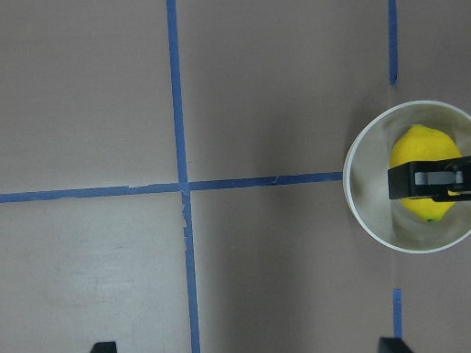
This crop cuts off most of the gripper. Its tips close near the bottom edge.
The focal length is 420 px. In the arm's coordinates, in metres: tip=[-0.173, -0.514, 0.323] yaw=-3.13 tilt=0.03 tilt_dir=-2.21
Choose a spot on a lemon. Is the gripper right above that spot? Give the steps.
Lemon: at (423, 144)
Where the gripper would land: (218, 221)
Error right in the picture ~ 0.205 m
Error up in the picture ~ 0.085 m
Picture right, in the arm's axes = (cos(yaw), sin(yaw)) = (cos(-3.13), sin(-3.13)) = (-1.000, -0.012)
Picture up, in the arm's axes = (-sin(yaw), cos(yaw)) = (0.012, -1.000)
Move = error right * picture right + error up * picture up = 0.205 * (-1.000, -0.012) + 0.085 * (0.012, -1.000) = (-0.204, -0.087) m
Target = tip + move = (-0.173, -0.514) + (-0.204, -0.087) = (-0.377, -0.601) m
Distance to move = sqrt((-0.204)**2 + (-0.087)**2) = 0.222 m
Lined up (within 0.02 m)? 0.222 >= 0.02, so no
